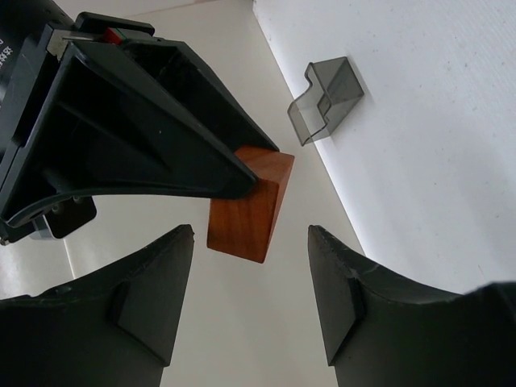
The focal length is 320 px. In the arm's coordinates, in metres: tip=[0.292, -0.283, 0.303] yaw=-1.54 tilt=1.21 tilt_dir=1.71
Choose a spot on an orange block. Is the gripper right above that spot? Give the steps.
Orange block: at (246, 206)
Going straight down, the gripper lands at: (247, 232)
Offset right in the picture ≈ -0.002 m
Offset up in the picture ≈ 0.017 m
Picture right, in the arm's axes = (cos(yaw), sin(yaw)) = (cos(-1.54), sin(-1.54)) = (0.031, -1.000)
Picture up, in the arm's axes = (-sin(yaw), cos(yaw)) = (1.000, 0.031)
Move = offset right · picture right + offset up · picture up = -0.002 · (0.031, -1.000) + 0.017 · (1.000, 0.031) = (0.017, 0.003) m
Target = tip + move = (0.292, -0.283) + (0.017, 0.003) = (0.309, -0.280) m
Distance to move = √(0.017² + 0.003²) = 0.017 m
Lined up (within 0.02 m)? 0.017 < 0.02, so yes
